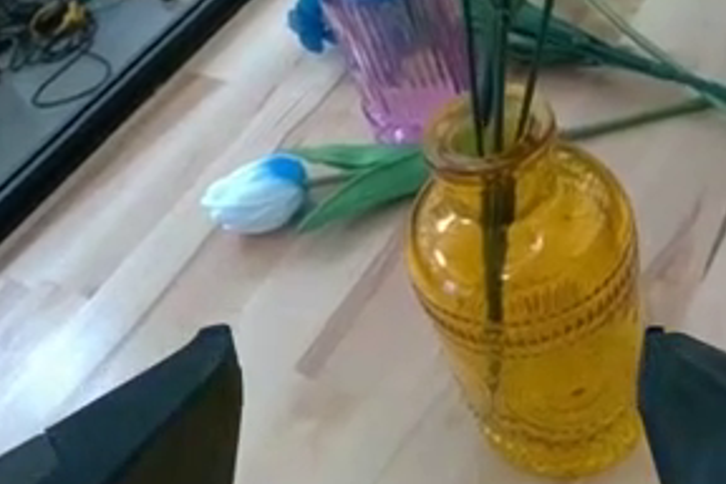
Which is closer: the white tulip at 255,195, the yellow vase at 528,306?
yellow vase
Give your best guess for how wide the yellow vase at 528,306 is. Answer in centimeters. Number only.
6.0
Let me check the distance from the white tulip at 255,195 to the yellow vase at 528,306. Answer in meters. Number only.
0.195
